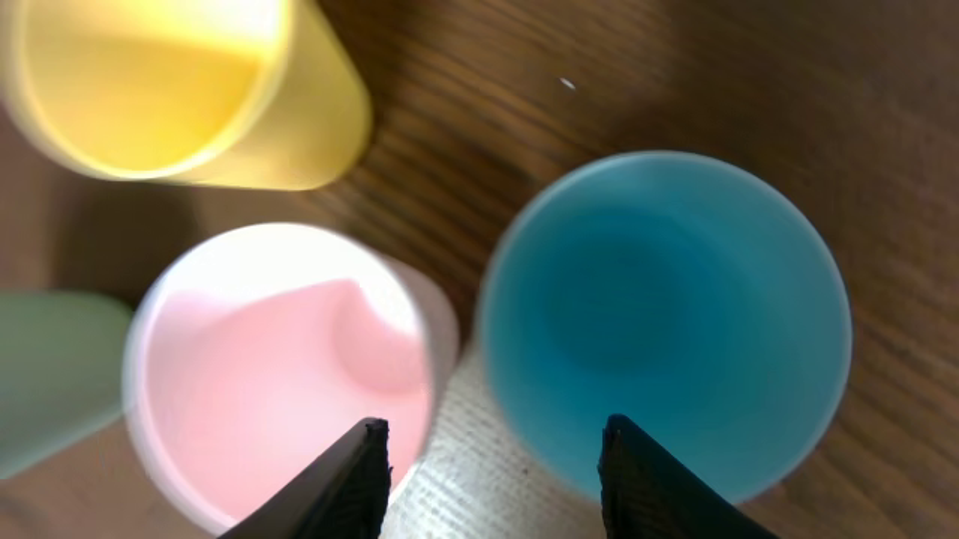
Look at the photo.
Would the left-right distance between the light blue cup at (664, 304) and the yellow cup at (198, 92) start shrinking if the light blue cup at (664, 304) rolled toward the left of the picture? yes
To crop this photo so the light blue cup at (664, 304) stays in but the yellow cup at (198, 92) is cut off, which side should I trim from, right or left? left
